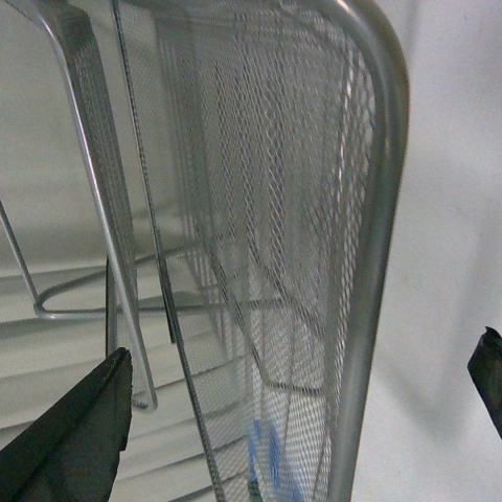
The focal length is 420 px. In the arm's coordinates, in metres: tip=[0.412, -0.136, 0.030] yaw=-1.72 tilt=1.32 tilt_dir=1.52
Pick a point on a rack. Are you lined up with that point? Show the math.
Rack: at (367, 209)
Where the gripper would land if lowered straight down: (341, 338)
Offset right in the picture ≈ -0.003 m
Offset up in the picture ≈ 0.034 m
Picture right, in the arm's axes = (cos(yaw), sin(yaw)) = (cos(-1.72), sin(-1.72)) = (-0.149, -0.989)
Picture up, in the arm's axes = (-sin(yaw), cos(yaw)) = (0.989, -0.149)
Move = offset right × picture right + offset up × picture up = -0.003 × (-0.149, -0.989) + 0.034 × (0.989, -0.149) = (0.034, -0.002) m
Target = tip + move = (0.412, -0.136) + (0.034, -0.002) = (0.446, -0.138) m
Distance to move = √(0.034² + (-0.002)²) = 0.034 m
Lined up (within 0.02 m)? 0.034 ≥ 0.02, so no
